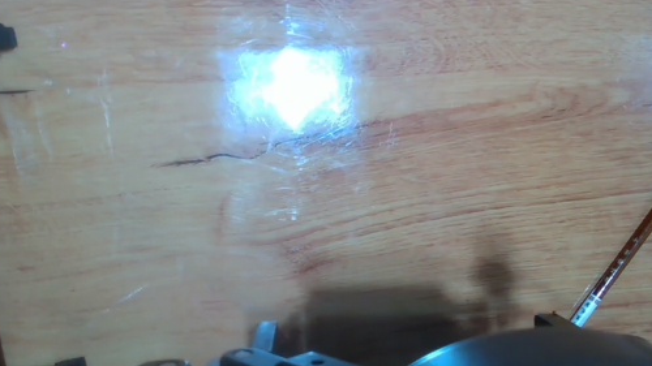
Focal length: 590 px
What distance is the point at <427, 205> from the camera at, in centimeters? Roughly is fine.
43 centimeters.
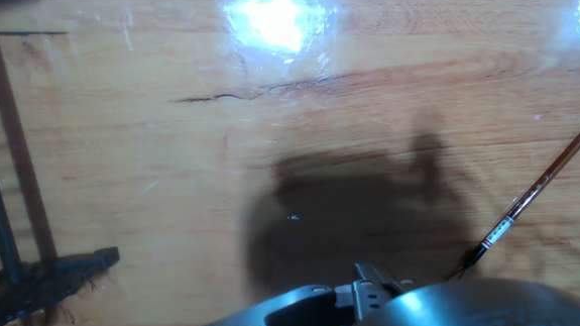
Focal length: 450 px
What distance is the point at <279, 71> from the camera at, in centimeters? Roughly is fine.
40 centimeters.
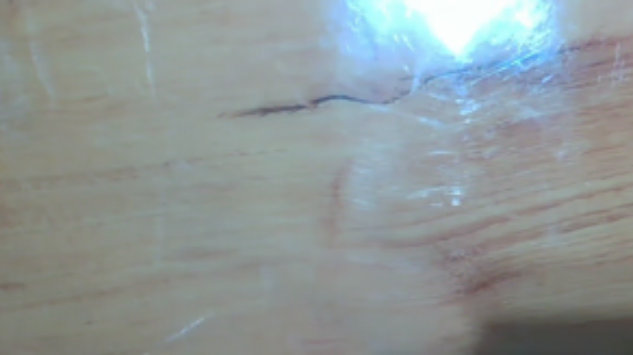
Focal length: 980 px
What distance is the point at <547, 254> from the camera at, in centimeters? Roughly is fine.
42 centimeters.
